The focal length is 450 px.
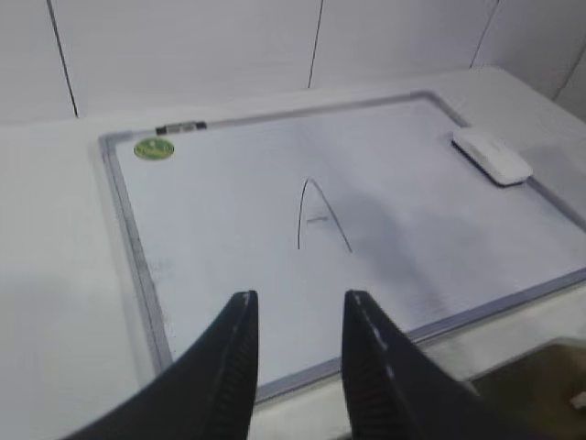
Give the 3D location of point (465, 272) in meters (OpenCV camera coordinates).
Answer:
(0.208, 0.082, 0.546)

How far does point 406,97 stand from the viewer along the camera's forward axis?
33.26 inches

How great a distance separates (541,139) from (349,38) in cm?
38.1

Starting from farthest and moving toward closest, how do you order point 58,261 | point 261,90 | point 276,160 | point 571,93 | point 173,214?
point 571,93 > point 261,90 > point 276,160 > point 173,214 > point 58,261

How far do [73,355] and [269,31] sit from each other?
1.784ft

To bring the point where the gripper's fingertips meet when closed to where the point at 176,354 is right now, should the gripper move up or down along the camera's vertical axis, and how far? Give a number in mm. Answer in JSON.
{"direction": "down", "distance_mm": 106}

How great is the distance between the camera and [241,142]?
682 millimetres

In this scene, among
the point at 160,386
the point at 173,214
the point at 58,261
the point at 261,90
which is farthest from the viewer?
the point at 261,90

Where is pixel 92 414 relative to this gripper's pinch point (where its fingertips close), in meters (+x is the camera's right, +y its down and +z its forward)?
(-0.174, 0.143, 0.267)

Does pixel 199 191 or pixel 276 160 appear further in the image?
pixel 276 160

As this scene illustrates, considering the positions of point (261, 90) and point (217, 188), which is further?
point (261, 90)

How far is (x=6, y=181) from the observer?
1.886 ft

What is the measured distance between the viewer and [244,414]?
94 millimetres

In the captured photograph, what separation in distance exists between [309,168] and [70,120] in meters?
0.365

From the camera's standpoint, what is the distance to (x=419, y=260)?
55.2 cm

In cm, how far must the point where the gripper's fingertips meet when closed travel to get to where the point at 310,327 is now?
35.8

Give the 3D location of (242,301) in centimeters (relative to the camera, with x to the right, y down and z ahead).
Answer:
(-1.2, 2.3, 10.8)

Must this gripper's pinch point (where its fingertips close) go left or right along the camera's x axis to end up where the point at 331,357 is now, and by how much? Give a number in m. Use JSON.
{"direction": "right", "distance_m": 0.036}

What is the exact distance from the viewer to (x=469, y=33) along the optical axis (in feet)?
3.018

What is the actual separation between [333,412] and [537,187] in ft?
1.581

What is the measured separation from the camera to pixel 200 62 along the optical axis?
2.341 ft

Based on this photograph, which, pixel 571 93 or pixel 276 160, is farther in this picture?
pixel 571 93

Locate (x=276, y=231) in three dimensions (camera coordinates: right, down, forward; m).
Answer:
(-0.021, 0.033, 0.558)

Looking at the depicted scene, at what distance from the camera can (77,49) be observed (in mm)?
624

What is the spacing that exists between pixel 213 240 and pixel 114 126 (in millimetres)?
276

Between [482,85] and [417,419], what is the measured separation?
973 millimetres

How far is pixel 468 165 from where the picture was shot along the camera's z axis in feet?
2.323
